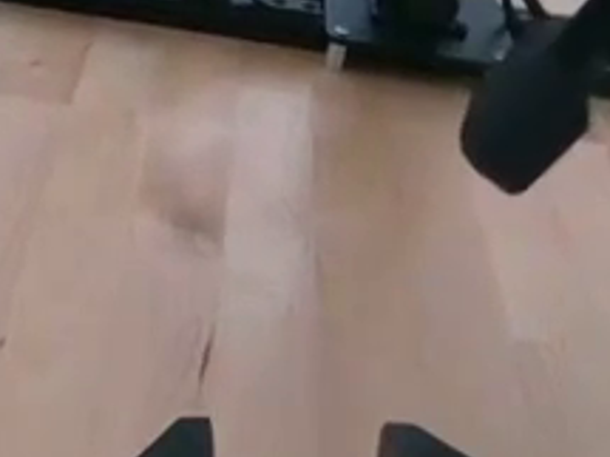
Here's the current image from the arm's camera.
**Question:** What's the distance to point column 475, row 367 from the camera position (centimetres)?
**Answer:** 42.9

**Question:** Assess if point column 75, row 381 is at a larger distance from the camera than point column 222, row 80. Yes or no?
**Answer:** no

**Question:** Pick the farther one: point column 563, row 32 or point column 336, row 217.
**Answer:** point column 336, row 217

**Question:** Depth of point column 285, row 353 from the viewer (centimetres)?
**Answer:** 40.9

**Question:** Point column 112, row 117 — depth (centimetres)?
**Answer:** 52.4

